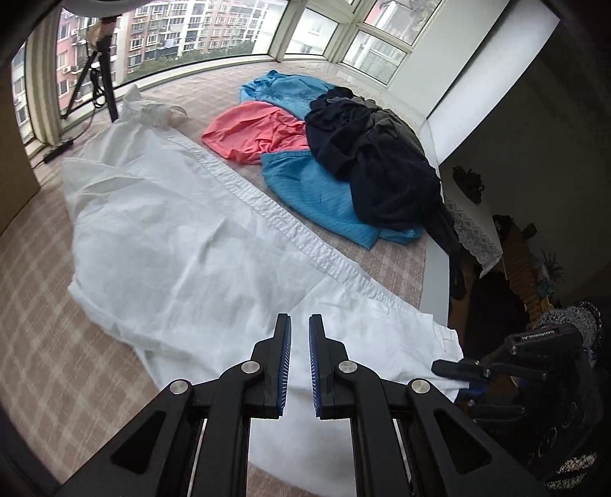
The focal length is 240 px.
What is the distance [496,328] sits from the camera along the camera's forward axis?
97.3 centimetres

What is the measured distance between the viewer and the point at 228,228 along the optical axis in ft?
0.74

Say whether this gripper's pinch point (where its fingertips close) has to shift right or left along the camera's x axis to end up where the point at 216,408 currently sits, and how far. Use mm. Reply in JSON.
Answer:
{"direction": "left", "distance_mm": 26}

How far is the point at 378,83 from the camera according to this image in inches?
45.82

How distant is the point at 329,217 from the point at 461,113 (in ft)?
3.19

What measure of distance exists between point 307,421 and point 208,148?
36.3 centimetres

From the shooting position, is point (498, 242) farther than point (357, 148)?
Yes

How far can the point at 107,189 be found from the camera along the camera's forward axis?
19.1 cm

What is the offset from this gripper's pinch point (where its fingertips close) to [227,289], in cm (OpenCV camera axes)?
(-6.3, -0.8, 6.3)

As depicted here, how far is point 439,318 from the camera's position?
0.967 ft

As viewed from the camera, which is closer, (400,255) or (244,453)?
(244,453)

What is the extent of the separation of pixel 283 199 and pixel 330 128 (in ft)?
0.51

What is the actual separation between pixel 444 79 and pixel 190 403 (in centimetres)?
170.0

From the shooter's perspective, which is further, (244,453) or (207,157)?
(207,157)

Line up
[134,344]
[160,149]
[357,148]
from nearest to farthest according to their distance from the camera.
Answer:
[134,344] → [160,149] → [357,148]

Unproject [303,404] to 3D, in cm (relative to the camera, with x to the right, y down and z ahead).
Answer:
(0.2, 12.2, 17.1)

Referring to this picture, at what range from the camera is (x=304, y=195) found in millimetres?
299

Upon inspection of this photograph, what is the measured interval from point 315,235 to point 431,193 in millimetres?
217

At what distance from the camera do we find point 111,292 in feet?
0.47

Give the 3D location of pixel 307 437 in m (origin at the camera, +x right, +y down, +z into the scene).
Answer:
(0.005, 0.155, 0.160)

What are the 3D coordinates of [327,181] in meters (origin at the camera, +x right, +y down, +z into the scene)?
(0.036, -0.105, 0.311)

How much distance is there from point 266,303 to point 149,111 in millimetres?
338

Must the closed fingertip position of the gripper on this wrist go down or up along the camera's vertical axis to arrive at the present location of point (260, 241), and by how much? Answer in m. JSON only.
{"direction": "up", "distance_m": 0.051}

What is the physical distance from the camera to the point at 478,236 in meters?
0.95

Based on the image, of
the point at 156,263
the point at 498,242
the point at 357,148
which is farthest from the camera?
the point at 498,242

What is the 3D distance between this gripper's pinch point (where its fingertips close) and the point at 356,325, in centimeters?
11.2

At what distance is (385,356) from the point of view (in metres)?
0.20
